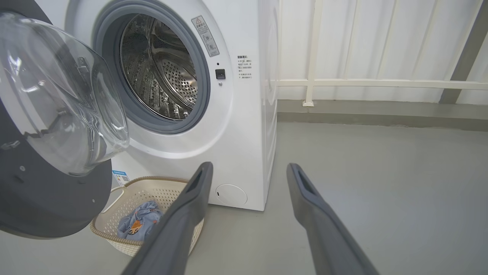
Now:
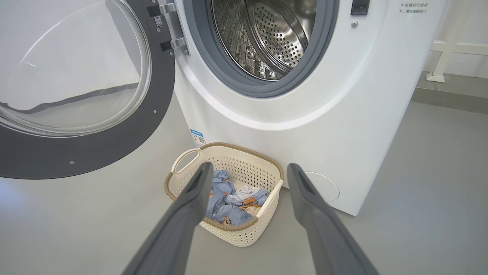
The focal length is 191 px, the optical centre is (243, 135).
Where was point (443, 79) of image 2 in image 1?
[312, 104]
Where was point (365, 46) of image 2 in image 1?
[229, 96]
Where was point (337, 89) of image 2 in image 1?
[222, 122]
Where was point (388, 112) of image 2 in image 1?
[252, 133]
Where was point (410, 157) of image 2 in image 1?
[296, 162]
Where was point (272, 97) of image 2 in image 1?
[181, 132]
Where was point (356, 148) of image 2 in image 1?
[243, 159]
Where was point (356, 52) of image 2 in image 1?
[225, 99]
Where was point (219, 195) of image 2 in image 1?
[149, 223]
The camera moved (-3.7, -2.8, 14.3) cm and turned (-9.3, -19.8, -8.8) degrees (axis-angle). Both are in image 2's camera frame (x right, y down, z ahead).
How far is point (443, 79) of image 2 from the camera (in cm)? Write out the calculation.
Match in image 1: (312, 104)
Lens distortion: too large to triangulate
Depth by eye: about 84.1 cm
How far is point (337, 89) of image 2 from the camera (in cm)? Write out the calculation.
Match in image 1: (222, 122)
Lens distortion: small
Without the rotation = (222, 122) rotated by (9.3, 19.8, 8.8) degrees = (294, 91)
Disparity in x = 294 - 337 = -43 px
Pixels from centre = 294 - 243 = 51 px
Depth = (focal length * move right - pixels from centre * move ahead) / disparity = (191 * (-3.7) - 51 * 14.3) / (-43) = (-706.7 - 729.3) / (-43) = -1436 / (-43) = 33.4 cm
